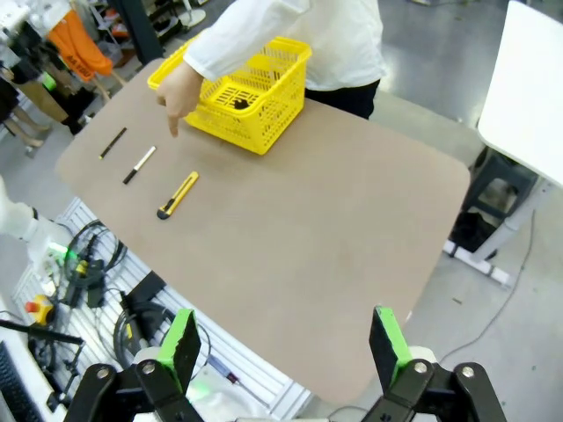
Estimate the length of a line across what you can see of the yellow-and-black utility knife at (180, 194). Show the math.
Actual size ≈ 14.2 cm
Edges: (159, 218), (198, 175)
Apparent size = √((198 - 159)² + (218 - 175)²) = 58 px
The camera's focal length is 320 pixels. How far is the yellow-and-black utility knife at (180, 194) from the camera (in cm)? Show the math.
Depth = focal length × actual size / apparent size = 320 × 14.2 / 58 = 78.3 cm
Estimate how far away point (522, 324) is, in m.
1.232
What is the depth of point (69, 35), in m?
1.833
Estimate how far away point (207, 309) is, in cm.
62.3
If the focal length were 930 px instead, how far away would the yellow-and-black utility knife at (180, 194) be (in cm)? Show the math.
Depth = focal length × actual size / apparent size = 930 × 14.2 / 58 = 227.7 cm
